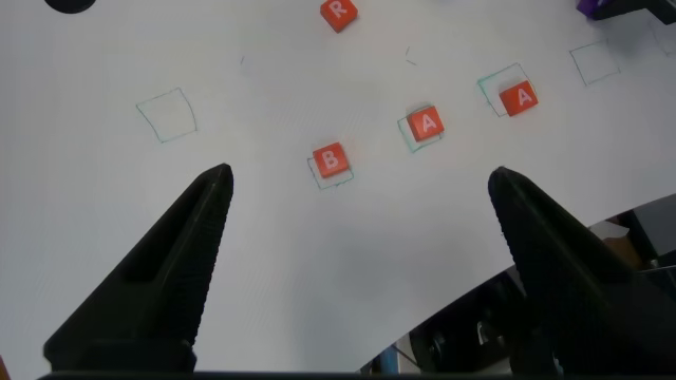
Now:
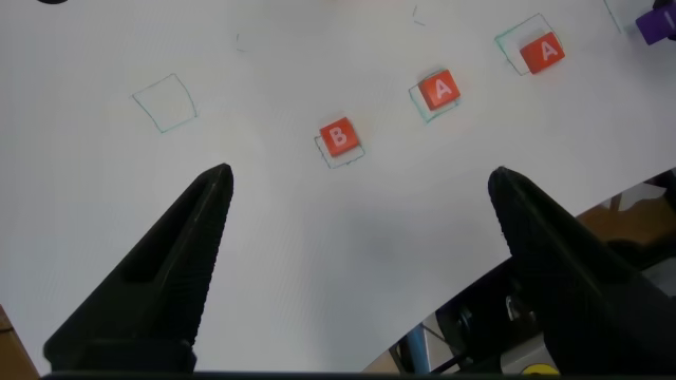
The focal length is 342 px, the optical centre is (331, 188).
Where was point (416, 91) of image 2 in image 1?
[404, 123]
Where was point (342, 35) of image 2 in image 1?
[340, 66]
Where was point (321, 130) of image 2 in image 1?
[314, 152]
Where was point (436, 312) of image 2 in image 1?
[411, 336]
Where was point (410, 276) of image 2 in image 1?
[388, 295]
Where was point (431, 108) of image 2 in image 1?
[417, 139]
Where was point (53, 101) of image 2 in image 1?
[57, 104]
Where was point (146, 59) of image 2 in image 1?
[153, 72]
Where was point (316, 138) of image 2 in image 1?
[309, 160]
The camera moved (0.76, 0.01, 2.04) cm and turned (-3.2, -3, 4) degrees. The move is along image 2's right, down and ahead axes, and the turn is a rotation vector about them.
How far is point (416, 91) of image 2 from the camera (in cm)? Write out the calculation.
Same point in image 1: (404, 123)
Lens distortion: small
Without the rotation = (404, 123) rotated by (3.2, 3, -4) degrees = (418, 96)
Parallax in y = 96 - 91 = 5 px, too small to triangulate
Estimated depth ≈ 35.3 cm
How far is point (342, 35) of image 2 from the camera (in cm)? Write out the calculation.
Same point in image 1: (340, 66)
Lens distortion: small
Without the rotation = (340, 66) rotated by (3.2, 3, -4) degrees = (349, 43)
Parallax in y = 43 - 35 = 8 px, too small to triangulate
Estimated depth ≈ 35.0 cm
